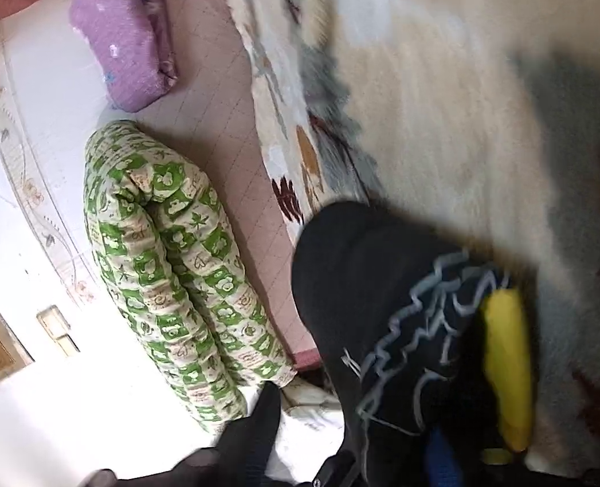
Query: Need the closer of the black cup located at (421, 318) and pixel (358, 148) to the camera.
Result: Can't see any black cup.
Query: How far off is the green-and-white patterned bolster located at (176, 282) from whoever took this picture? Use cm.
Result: 44.0
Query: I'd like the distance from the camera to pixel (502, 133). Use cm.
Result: 5.9
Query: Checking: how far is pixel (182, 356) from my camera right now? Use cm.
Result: 46.5
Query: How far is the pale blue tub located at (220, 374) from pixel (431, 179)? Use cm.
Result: Not visible.
